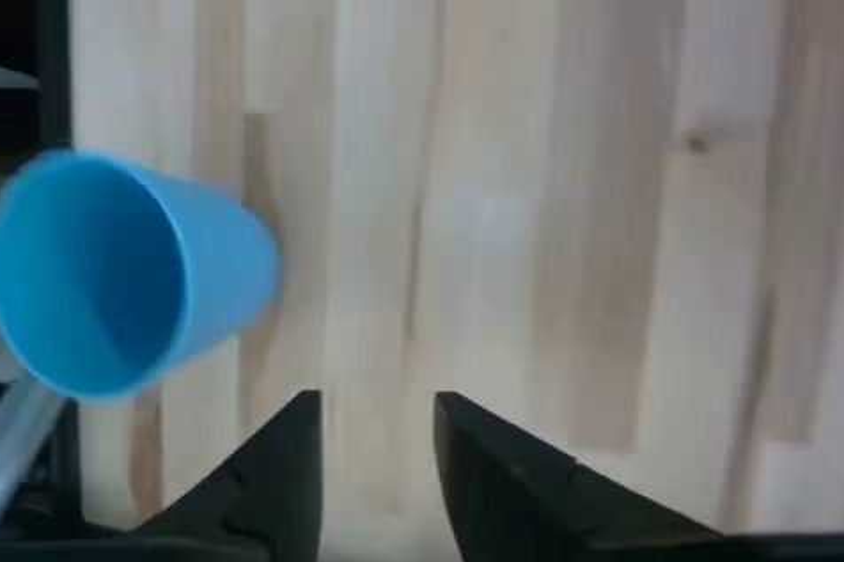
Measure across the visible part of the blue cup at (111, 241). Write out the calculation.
Real size: about 7.5 cm
Opposite edges: (59, 152), (181, 360)
Size in the image = sqrt((181 - 59)^2 + (360 - 152)^2) = 241 px
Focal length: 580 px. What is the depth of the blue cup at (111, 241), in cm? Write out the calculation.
Depth = focal length * real size / size in the image = 580 * 7.5 / 241 = 18.0 cm
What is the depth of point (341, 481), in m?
0.273
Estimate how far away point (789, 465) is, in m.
0.216
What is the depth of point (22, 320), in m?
0.197
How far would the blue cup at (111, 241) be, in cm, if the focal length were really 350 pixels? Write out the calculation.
Depth = focal length * real size / size in the image = 350 * 7.5 / 241 = 10.9 cm
